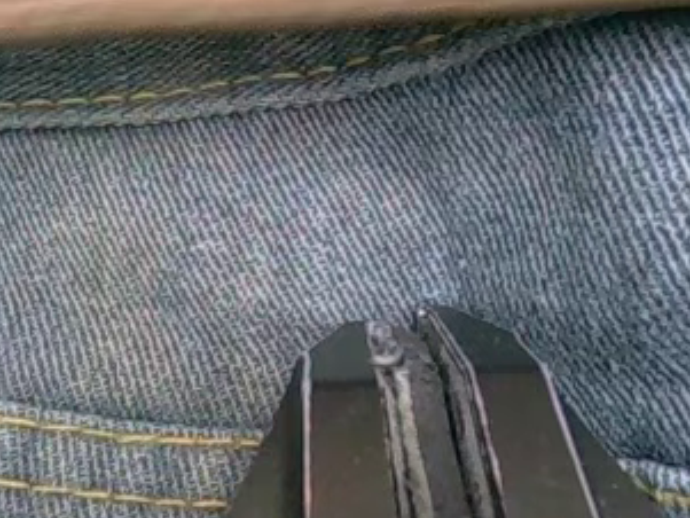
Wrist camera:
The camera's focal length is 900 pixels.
I'm trying to tell which is farther from the camera, the spot at (234, 505) or the spot at (157, 471). -> the spot at (157, 471)
What depth would a depth sensor at the camera report for the spot at (207, 173)? -> about 10.4 cm
From this vantage point, how far off is the spot at (35, 104)? -> about 10.9 cm
Depth reading at the spot at (205, 76)? -> about 10.4 cm
Estimate depth: the spot at (322, 152). -> about 10.3 cm
How far away does the spot at (262, 223) sit from the point where this was shot? -> about 10.2 cm
Please give distance of the spot at (234, 505) from the spot at (207, 173). -> about 4.8 cm
